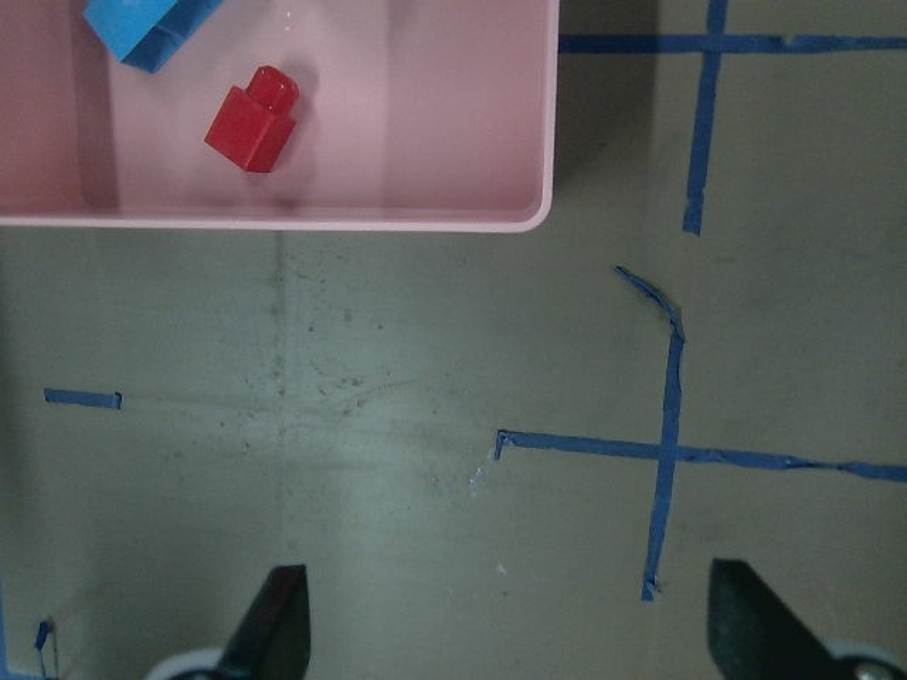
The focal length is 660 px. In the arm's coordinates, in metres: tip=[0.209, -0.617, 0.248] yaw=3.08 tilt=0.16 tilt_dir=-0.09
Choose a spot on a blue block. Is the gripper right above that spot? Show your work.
Blue block: pixel (143, 31)
Going straight down, the gripper lands at: (542, 388)
Offset right in the image ≈ -0.221 m
Offset up in the image ≈ 0.212 m
Image right, in the arm's axes = (cos(yaw), sin(yaw)) = (cos(3.08), sin(3.08)) = (-0.998, 0.062)
Image up, in the arm's axes = (-sin(yaw), cos(yaw)) = (-0.062, -0.998)
Move = offset right × image right + offset up × image up = -0.221 × (-0.998, 0.062) + 0.212 × (-0.062, -0.998) = (0.207, -0.225) m
New position = tip + move = (0.209, -0.617) + (0.207, -0.225) = (0.416, -0.842) m
Distance to move = √(0.207² + (-0.225)²) = 0.306 m
Lined up (within 0.02 m)? 0.306 ≥ 0.02, so no
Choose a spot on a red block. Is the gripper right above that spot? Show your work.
Red block: pixel (250, 131)
Going straight down, the gripper lands at: (542, 388)
Offset right in the image ≈ -0.165 m
Offset up in the image ≈ 0.156 m
Image right, in the arm's axes = (cos(yaw), sin(yaw)) = (cos(3.08), sin(3.08)) = (-0.998, 0.062)
Image up, in the arm's axes = (-sin(yaw), cos(yaw)) = (-0.062, -0.998)
Move = offset right × image right + offset up × image up = -0.165 × (-0.998, 0.062) + 0.156 × (-0.062, -0.998) = (0.155, -0.166) m
New position = tip + move = (0.209, -0.617) + (0.155, -0.166) = (0.364, -0.783) m
Distance to move = √(0.155² + (-0.166)²) = 0.227 m
Lined up (within 0.02 m)? 0.227 ≥ 0.02, so no
